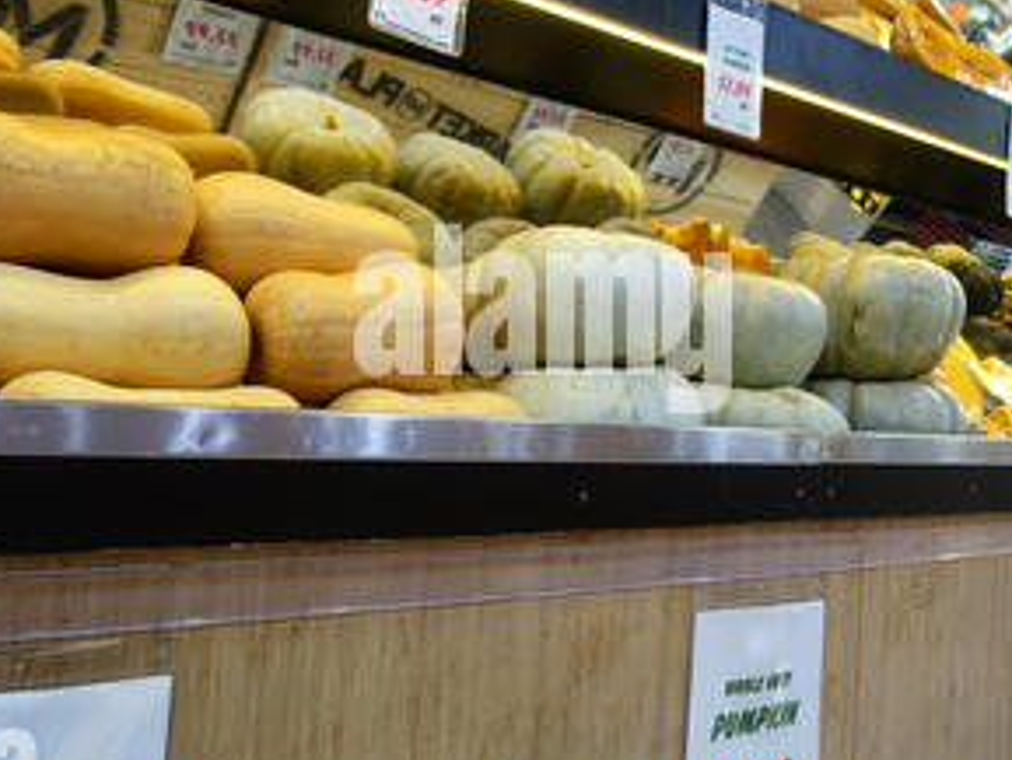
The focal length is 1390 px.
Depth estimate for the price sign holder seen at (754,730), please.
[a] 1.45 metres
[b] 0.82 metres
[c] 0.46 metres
a
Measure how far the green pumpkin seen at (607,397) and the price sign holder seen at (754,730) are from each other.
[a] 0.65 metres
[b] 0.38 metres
b
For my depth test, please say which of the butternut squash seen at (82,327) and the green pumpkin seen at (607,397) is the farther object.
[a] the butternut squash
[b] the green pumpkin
b
